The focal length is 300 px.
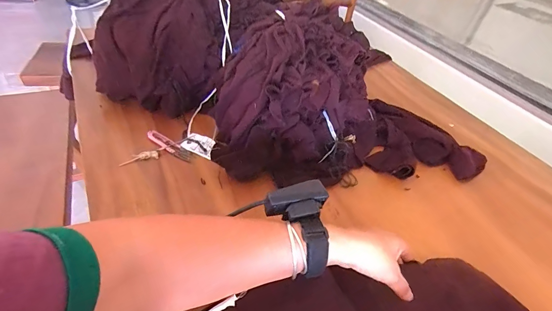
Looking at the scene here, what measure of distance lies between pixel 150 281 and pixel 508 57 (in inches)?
92.32

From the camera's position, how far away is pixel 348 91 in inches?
20.56

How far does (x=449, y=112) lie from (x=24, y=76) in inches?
50.96

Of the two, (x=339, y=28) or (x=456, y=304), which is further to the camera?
(x=339, y=28)

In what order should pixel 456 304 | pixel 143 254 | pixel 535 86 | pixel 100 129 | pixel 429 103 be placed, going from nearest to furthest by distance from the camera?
pixel 143 254, pixel 456 304, pixel 100 129, pixel 429 103, pixel 535 86

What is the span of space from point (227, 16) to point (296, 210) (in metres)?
0.382

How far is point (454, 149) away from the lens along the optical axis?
55.0 cm

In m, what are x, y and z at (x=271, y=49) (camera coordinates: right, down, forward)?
(-0.008, -0.165, 0.476)

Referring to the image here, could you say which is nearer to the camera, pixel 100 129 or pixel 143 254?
pixel 143 254

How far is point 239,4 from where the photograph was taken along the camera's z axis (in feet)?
1.846

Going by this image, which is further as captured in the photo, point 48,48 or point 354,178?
point 48,48

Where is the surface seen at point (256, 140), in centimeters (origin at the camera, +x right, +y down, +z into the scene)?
(-3.0, -2.2, 45.6)

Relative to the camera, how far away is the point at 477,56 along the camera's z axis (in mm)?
1313

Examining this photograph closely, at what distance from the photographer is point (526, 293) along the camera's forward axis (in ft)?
1.334

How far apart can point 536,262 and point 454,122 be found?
11.79 inches

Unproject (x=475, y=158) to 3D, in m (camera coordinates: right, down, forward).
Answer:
(0.361, 0.006, 0.548)

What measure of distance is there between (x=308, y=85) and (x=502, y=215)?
15.01 inches

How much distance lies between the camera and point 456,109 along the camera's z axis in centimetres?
63.8

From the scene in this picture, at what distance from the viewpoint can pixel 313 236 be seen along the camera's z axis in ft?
0.993

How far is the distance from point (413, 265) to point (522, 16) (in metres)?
2.152

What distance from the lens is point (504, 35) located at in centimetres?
187.9

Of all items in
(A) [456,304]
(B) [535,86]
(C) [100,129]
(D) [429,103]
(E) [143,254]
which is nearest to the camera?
(E) [143,254]

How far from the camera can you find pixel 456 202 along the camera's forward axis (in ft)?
1.646
